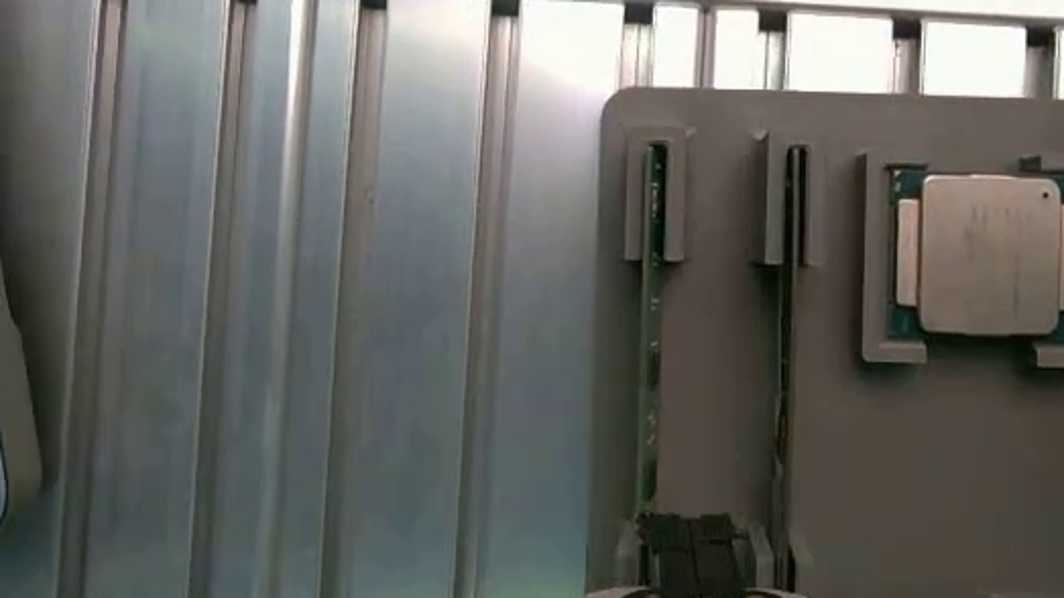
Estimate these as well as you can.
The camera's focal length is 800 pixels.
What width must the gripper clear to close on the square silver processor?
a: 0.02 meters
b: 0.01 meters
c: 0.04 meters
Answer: c
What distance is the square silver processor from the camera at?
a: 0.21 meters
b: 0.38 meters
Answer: a
